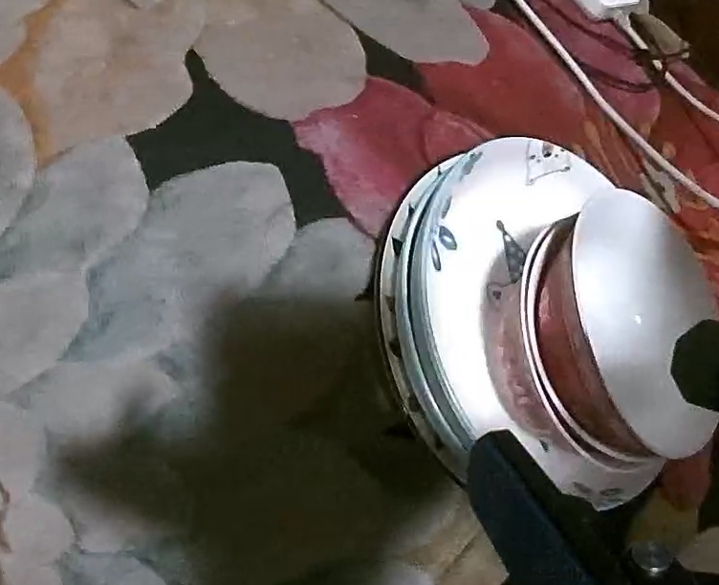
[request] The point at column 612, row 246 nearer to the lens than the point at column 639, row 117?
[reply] Yes
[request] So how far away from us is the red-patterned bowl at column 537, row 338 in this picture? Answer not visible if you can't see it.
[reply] 21.9 cm
